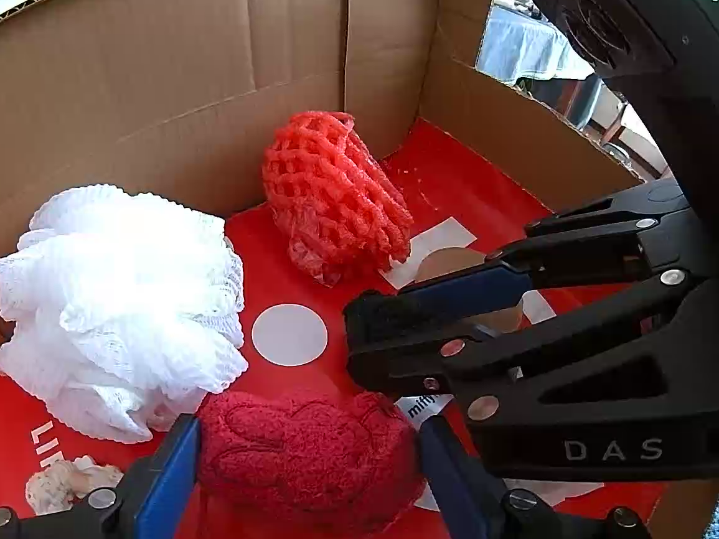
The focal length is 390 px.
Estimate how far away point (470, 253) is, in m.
0.180
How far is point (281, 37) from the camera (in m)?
0.131
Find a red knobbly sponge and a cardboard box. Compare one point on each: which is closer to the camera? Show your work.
Red knobbly sponge: at (342, 216), depth ≈ 15.0 cm
Cardboard box: at (155, 72), depth ≈ 11.4 cm
Comparison: 11.4 < 15.0
Closer to the camera: cardboard box
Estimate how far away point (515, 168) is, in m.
0.183
